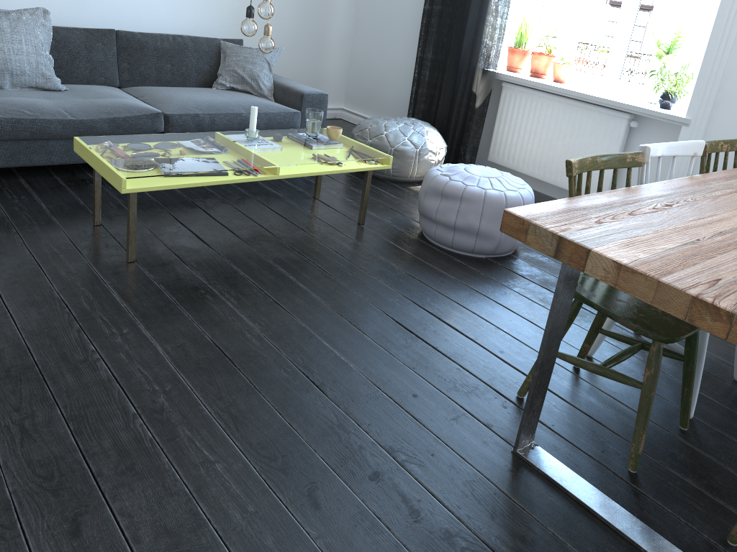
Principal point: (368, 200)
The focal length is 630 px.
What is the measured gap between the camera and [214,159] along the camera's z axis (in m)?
11.1

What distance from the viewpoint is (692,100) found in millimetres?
3561

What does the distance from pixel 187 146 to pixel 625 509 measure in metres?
10.5

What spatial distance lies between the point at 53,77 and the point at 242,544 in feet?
10.1

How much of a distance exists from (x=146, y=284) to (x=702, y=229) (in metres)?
1.95

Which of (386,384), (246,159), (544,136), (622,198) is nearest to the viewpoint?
(622,198)

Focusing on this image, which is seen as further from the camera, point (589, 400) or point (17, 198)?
point (17, 198)

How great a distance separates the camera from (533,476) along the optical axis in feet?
5.78

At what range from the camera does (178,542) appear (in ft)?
4.61

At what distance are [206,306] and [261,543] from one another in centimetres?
108

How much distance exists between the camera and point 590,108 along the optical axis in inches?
161

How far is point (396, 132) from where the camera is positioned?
13.8ft

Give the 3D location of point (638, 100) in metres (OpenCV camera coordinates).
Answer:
(1.74, -0.64, 4.08)

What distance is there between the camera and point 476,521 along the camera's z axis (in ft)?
5.19

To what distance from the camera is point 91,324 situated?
2.16 m

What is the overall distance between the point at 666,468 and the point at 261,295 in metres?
1.52

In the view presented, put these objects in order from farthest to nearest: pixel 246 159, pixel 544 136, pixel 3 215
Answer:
pixel 246 159
pixel 544 136
pixel 3 215

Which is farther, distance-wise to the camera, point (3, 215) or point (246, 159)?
point (246, 159)

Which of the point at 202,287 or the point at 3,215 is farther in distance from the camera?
the point at 3,215

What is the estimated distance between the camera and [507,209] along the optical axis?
1662mm

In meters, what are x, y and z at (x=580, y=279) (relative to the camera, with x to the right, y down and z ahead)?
(0.67, 0.25, 2.00)

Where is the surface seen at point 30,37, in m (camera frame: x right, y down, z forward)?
(-1.92, -0.93, 3.59)

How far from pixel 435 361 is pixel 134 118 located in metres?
2.28
